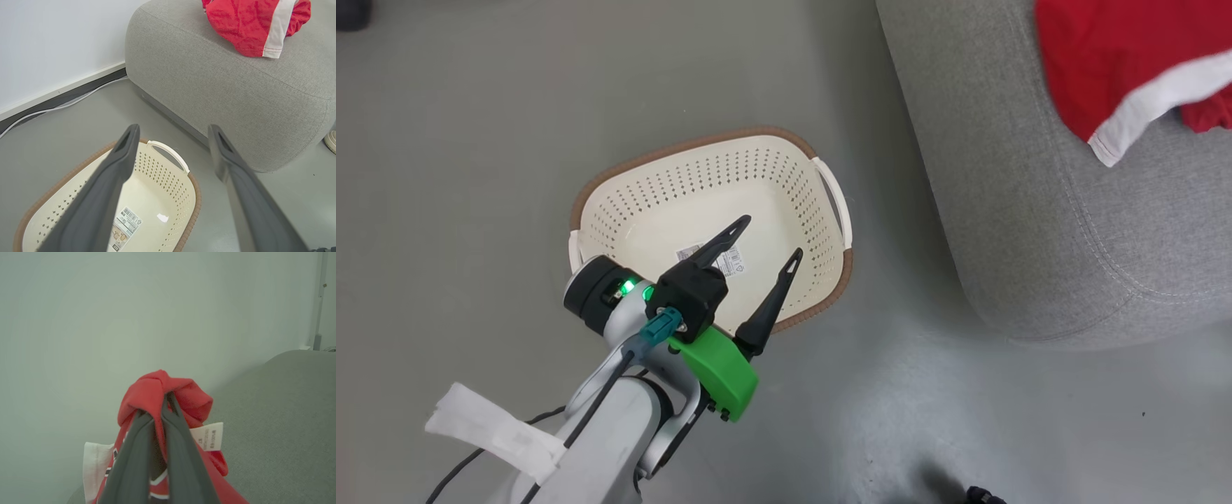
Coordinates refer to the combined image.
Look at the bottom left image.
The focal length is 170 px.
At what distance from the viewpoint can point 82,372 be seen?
1.335 ft

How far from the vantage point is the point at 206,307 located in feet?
1.733

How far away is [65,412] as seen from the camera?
41.9 cm

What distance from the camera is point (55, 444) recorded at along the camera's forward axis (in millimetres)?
433

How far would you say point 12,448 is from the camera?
0.371m

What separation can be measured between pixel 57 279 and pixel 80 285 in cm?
4.3

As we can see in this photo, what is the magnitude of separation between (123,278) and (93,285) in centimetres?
7.0

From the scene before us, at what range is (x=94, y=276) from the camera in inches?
13.59

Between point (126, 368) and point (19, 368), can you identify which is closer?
point (19, 368)

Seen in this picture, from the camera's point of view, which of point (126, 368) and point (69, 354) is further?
point (126, 368)

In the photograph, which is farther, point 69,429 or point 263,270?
point 263,270

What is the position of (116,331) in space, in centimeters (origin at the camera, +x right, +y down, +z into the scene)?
(-12.7, -11.5, 41.6)

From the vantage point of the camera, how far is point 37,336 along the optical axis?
12.81 inches

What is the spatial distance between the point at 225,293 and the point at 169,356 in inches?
10.36

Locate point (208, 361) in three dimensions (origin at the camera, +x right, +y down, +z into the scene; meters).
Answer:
(0.139, -0.058, 0.618)

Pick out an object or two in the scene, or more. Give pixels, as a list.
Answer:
- seat (296, 419)
- bunched red jersey (149, 390)

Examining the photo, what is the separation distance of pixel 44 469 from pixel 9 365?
30.4 cm

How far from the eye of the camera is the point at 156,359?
508 millimetres
